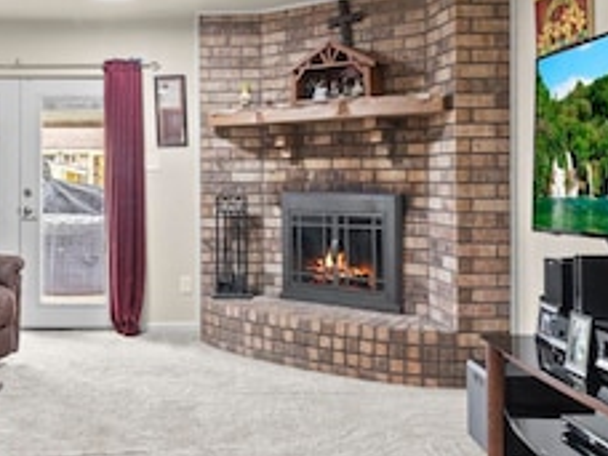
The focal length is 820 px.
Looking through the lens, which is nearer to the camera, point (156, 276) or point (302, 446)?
point (302, 446)

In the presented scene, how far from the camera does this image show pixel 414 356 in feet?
14.7

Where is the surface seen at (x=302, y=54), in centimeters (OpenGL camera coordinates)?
(-3, 114, -538)

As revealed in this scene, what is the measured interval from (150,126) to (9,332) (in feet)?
5.96

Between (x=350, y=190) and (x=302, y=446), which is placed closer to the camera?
(x=302, y=446)

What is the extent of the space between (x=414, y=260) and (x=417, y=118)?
32.3 inches

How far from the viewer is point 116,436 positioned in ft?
11.5

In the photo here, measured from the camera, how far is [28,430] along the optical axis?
351cm

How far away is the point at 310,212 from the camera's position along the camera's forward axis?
5339mm

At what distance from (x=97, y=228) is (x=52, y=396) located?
1.99m

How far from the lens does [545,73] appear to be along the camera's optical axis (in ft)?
10.8

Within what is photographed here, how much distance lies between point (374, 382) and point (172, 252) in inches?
77.1

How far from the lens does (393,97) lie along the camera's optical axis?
4.73 meters

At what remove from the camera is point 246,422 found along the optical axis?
377 centimetres

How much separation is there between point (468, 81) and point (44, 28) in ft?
9.95

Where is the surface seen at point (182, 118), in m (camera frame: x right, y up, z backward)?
(-0.88, 0.78, -5.74)

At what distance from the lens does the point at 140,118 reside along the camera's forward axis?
18.5 feet

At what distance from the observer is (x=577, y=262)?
295 cm

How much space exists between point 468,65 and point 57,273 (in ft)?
10.6

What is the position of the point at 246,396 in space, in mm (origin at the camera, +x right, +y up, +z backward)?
(-309, -839, -4215)
